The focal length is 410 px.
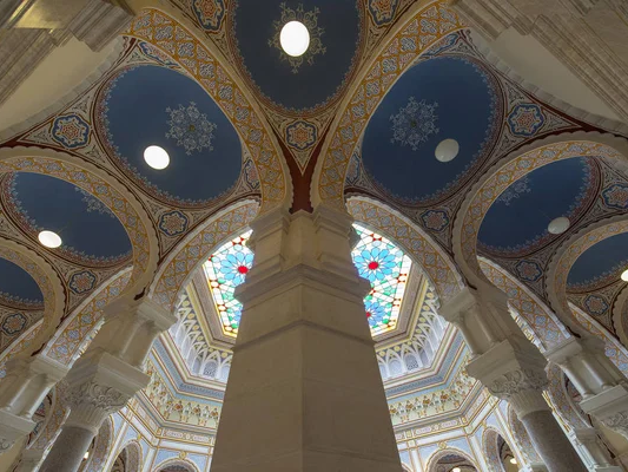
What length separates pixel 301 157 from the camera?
5.21 m

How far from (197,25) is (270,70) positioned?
970mm

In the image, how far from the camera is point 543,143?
5423 millimetres

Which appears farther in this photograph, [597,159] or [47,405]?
[47,405]

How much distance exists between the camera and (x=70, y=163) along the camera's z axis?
5.37m

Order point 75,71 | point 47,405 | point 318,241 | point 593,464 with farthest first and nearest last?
point 47,405 → point 593,464 → point 75,71 → point 318,241

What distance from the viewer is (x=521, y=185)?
6494 millimetres

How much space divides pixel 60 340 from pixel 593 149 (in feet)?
26.2

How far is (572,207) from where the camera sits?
6.56 m

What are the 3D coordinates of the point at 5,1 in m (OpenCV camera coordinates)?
(-1.48, -1.12, 1.94)

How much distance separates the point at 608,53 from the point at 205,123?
4.61 metres

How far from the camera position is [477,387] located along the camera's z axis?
9.23m

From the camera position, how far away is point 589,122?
487cm

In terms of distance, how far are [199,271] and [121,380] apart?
18.6 ft

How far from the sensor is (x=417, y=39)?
466 centimetres

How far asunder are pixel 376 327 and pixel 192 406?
5319mm

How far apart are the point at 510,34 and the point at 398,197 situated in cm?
260

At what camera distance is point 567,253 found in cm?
677

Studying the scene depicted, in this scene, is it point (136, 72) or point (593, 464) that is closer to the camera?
point (136, 72)

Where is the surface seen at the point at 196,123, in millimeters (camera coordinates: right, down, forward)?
(-1647, -1574, 5700)

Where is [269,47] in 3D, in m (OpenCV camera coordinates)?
(-0.54, -2.29, 4.97)

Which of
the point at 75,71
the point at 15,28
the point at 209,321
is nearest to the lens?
the point at 15,28

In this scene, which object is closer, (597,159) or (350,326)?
(350,326)
